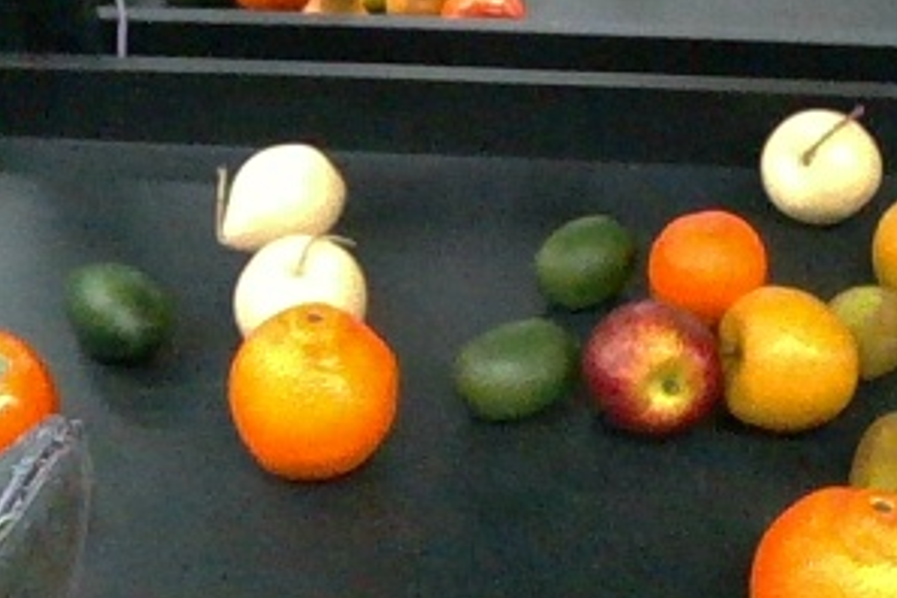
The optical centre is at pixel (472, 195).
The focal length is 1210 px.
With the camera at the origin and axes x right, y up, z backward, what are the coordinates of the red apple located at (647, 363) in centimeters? (10.2, -9.8, -70.0)
